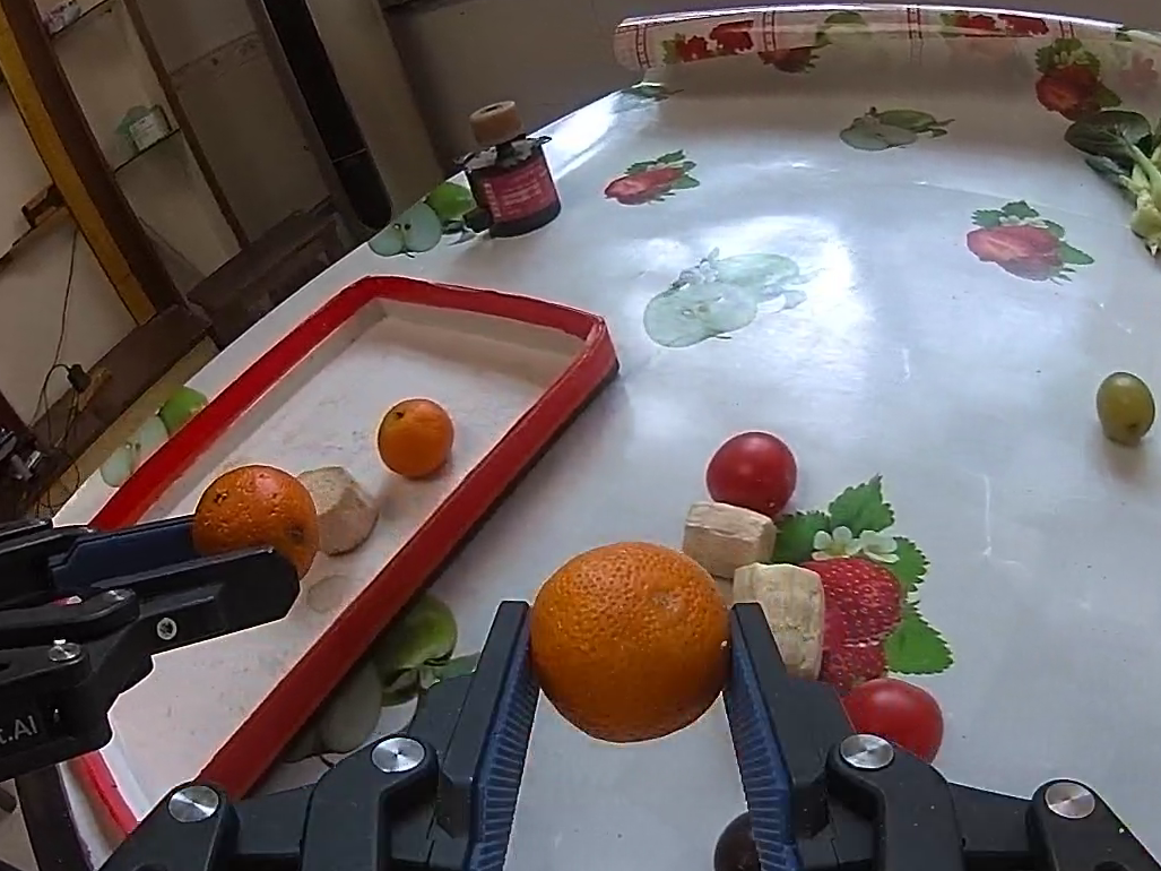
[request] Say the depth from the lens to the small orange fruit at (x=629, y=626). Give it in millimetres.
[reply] About 107 mm.
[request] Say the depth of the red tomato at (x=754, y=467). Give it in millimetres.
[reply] About 238 mm.
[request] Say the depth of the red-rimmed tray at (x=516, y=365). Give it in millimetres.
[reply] About 354 mm.
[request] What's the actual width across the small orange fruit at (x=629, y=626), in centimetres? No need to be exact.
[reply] About 3 cm.
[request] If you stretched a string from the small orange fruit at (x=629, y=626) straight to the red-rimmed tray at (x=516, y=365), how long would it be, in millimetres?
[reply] About 263 mm.
